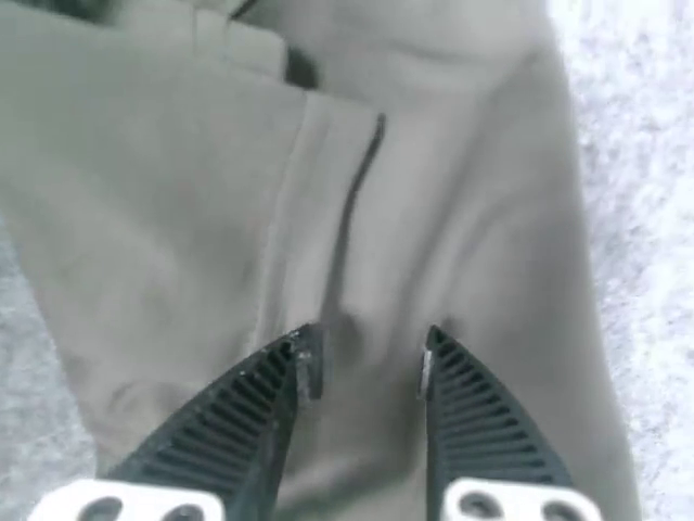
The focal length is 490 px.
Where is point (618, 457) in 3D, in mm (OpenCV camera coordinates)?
(86, 65, 161)

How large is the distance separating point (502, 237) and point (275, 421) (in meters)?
0.078

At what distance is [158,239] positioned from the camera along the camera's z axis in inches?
4.99

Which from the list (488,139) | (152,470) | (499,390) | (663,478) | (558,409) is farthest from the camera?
(663,478)

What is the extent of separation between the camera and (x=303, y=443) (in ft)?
0.477

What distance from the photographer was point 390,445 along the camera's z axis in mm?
148

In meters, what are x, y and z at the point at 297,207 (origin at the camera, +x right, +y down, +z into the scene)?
(-0.016, -0.014, 0.129)

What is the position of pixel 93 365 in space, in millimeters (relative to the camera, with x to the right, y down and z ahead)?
(-72, 28, 133)

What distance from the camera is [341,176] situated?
128 mm

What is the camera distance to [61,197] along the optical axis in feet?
0.396

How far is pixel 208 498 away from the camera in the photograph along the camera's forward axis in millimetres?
72

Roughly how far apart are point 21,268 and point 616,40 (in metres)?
0.166

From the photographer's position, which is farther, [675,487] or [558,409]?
[675,487]

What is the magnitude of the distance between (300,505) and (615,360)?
0.356 feet

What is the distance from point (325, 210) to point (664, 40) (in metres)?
0.101

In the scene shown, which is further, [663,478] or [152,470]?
[663,478]

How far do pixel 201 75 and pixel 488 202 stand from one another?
3.17 inches

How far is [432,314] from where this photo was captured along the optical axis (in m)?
0.139

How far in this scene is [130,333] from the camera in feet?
0.428

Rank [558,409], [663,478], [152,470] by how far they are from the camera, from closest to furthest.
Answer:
[152,470] → [558,409] → [663,478]

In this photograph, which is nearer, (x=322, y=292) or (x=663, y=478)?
(x=322, y=292)

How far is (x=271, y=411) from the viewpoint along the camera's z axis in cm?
9.9

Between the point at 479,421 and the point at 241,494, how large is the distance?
4.6cm
